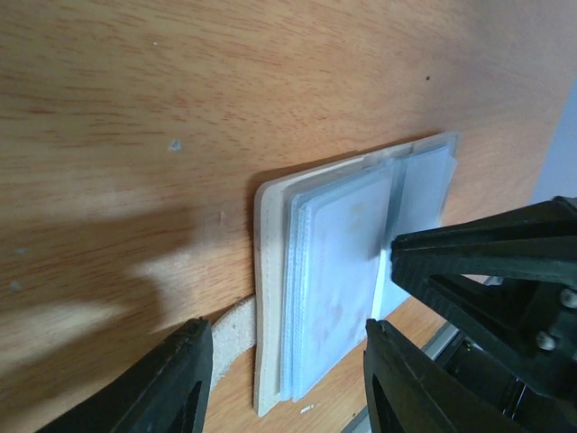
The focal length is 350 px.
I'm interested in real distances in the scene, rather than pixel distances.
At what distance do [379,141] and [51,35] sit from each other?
12.6 cm

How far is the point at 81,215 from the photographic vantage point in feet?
0.245

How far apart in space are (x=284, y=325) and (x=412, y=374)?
0.074m

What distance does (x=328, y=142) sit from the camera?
13.0 centimetres

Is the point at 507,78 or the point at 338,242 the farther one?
the point at 507,78

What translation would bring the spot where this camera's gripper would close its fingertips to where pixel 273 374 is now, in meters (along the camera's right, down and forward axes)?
(-0.006, 0.032, 0.048)

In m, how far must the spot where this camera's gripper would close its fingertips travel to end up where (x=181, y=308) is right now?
0.033

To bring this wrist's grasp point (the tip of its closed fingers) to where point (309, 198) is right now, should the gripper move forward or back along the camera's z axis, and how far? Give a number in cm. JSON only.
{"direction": "forward", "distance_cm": 2.2}

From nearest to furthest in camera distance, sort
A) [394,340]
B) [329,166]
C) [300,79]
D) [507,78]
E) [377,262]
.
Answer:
[394,340], [300,79], [329,166], [377,262], [507,78]

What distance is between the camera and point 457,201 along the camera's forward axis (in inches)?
10.75

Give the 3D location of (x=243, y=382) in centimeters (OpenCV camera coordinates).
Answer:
(-1.6, 6.6, 13.8)

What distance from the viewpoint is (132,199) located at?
8.2 centimetres

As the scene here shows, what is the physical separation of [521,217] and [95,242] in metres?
0.167

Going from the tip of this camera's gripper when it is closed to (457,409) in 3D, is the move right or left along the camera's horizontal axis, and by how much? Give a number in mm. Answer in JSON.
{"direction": "right", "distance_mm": 26}

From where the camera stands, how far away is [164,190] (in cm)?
8.7

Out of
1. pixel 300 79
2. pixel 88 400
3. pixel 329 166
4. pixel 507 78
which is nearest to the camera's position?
pixel 88 400

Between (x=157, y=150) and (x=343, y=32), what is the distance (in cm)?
7.5

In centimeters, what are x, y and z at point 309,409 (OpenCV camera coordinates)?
(1.3, 10.8, 19.3)

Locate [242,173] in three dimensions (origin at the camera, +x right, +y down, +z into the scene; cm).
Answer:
(-1.3, -1.2, 10.4)

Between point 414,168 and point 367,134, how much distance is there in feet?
0.146

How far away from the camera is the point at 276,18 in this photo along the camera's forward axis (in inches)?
3.76

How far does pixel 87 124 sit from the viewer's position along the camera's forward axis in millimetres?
70

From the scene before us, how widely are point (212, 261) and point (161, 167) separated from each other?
0.112 ft

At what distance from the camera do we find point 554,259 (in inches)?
4.96

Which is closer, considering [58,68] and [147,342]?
[58,68]

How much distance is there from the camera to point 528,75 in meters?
0.315

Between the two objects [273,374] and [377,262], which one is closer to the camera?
[273,374]
